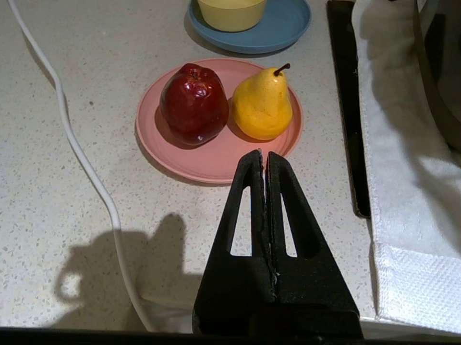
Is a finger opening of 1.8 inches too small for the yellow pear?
yes
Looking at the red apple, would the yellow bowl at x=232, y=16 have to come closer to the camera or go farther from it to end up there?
closer
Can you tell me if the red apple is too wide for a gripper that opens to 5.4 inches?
no
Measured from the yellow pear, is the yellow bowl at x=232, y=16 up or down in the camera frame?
up
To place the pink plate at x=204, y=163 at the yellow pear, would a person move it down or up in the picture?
up
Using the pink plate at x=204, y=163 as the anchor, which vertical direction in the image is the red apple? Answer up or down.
up
